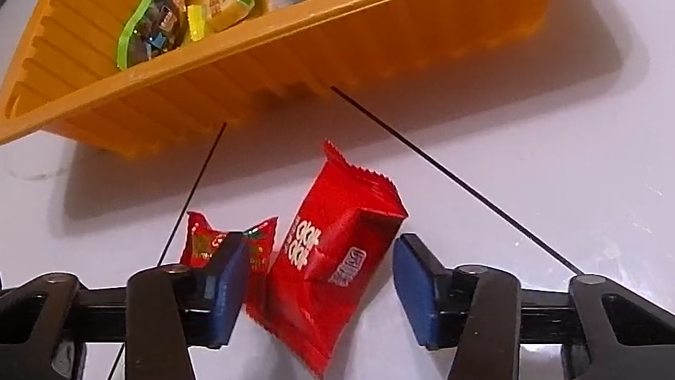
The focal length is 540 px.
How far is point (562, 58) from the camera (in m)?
0.200
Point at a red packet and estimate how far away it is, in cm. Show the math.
Pixel: (332, 267)
Edges: (284, 238), (368, 284)
Span in pixels = √((368 − 284)² + (284 − 238)²) = 96 px
Physical span ≈ 3.1 cm
Depth = focal length × physical span ÷ span in pixels = 540 × 3.1 ÷ 96 = 17.4 cm
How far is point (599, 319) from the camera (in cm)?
7.2
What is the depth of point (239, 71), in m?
0.209
